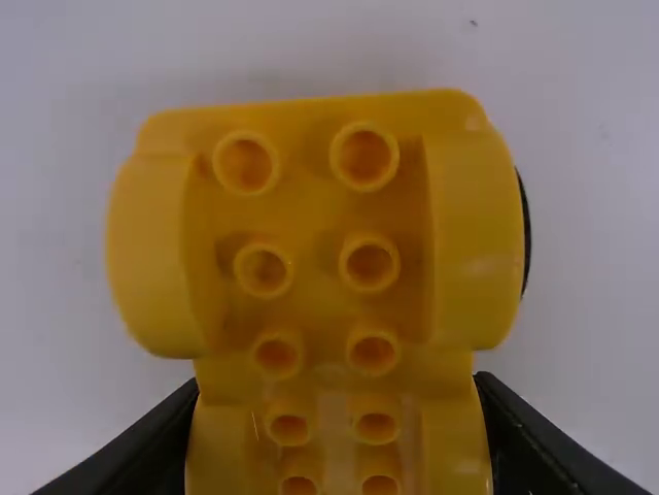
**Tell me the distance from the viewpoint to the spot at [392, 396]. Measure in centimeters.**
about 7.4 centimeters

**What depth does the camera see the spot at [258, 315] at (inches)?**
about 2.7 inches

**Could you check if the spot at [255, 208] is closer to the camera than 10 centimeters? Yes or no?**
yes

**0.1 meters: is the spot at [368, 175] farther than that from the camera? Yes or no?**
no

